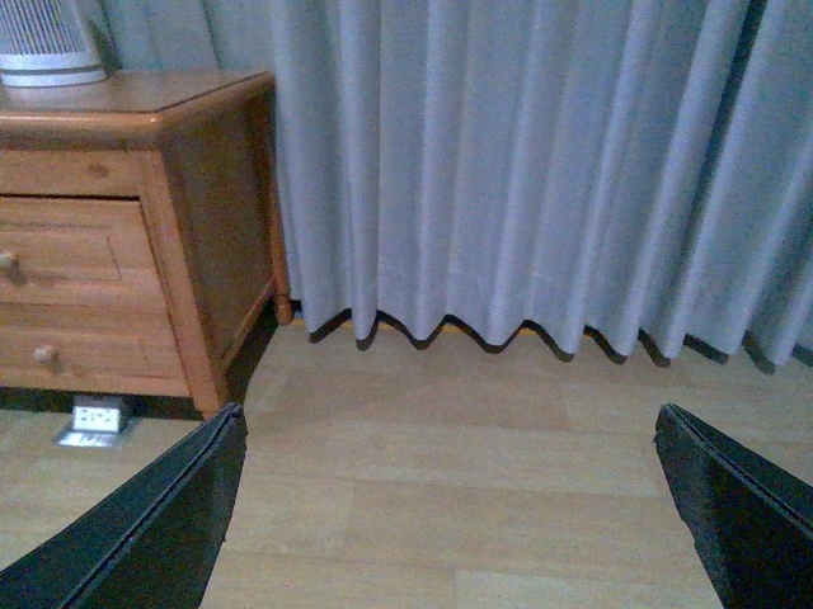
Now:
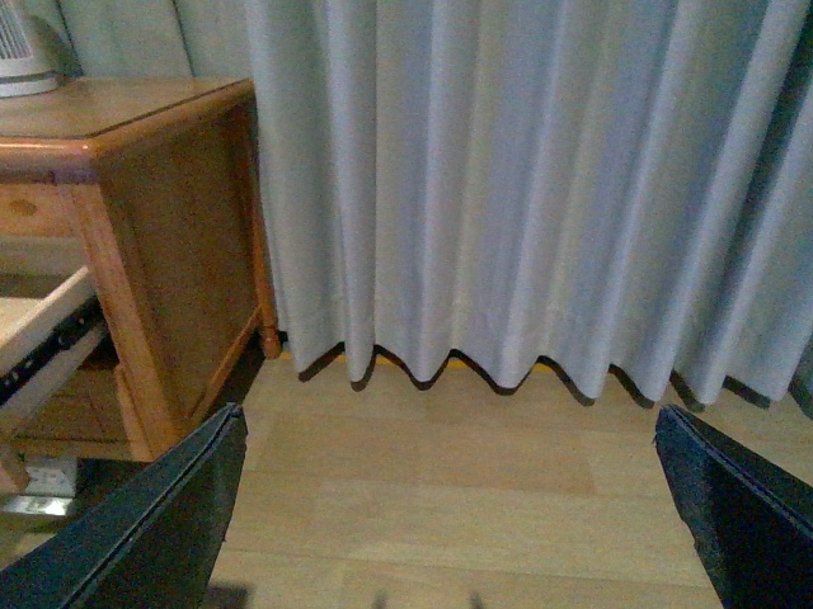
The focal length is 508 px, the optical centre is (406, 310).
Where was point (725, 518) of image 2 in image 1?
on the gripper
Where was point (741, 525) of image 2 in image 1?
on the gripper
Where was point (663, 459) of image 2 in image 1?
on the gripper
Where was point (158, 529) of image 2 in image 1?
on the gripper
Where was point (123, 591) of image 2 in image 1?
on the gripper
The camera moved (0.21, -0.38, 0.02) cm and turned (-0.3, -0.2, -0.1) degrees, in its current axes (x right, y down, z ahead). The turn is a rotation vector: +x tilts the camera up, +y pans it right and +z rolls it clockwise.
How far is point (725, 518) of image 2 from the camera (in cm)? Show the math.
Match in image 1: it moves with the camera, so can't triangulate
Estimated depth: about 8.1 cm
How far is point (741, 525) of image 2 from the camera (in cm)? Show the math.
Match in image 1: it moves with the camera, so can't triangulate
Estimated depth: about 7.8 cm
